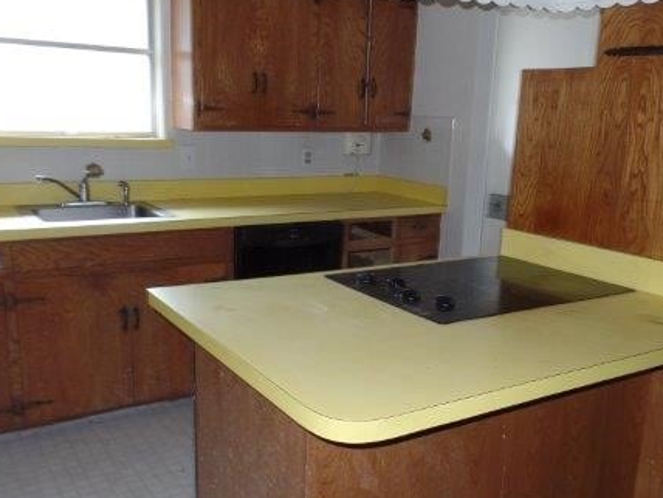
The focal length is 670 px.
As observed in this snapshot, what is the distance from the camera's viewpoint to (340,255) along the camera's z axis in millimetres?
3483

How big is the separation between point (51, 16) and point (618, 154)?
261 centimetres

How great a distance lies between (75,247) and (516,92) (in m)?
2.20

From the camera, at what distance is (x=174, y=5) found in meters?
3.41

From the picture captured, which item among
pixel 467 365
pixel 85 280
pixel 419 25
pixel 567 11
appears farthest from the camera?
pixel 419 25

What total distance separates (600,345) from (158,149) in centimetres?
261

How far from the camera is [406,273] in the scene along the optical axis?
215 cm

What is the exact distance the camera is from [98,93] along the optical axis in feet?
11.2

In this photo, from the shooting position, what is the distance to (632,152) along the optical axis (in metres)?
2.04

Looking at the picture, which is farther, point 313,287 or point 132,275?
point 132,275

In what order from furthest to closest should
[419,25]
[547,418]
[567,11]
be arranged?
[419,25], [567,11], [547,418]

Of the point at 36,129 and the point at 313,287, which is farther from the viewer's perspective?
the point at 36,129

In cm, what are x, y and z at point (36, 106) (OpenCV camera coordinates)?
(-142, -68, 323)

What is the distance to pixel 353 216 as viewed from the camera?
346 centimetres

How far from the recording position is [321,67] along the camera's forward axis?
3662 mm

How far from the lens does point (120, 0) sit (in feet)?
11.1

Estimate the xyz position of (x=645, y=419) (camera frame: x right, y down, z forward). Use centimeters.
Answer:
(93, 51, 198)

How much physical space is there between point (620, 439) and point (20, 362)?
89.0 inches

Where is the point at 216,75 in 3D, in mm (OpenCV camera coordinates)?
(-571, -857, 3344)

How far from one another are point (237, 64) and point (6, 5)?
42.2 inches

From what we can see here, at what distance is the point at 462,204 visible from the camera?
12.1 feet

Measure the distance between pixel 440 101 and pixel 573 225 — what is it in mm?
1755

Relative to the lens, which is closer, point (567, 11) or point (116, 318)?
point (567, 11)
